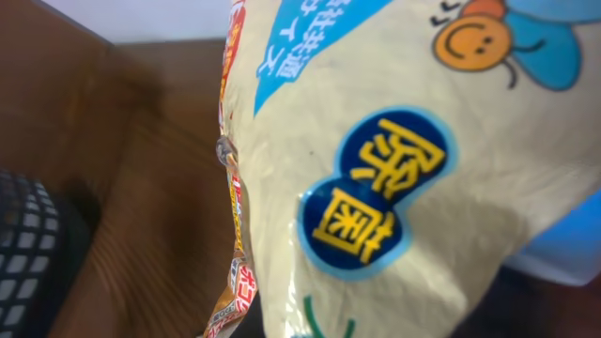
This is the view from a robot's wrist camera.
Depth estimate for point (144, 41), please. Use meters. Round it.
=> Around 0.56 meters.
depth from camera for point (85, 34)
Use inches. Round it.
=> Depth: 26 inches.
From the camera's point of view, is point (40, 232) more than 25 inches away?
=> No.
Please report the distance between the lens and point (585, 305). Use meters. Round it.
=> About 0.14 meters.
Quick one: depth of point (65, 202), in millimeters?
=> Point (65, 202) sits about 484 millimeters away.
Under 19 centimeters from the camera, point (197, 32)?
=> No.
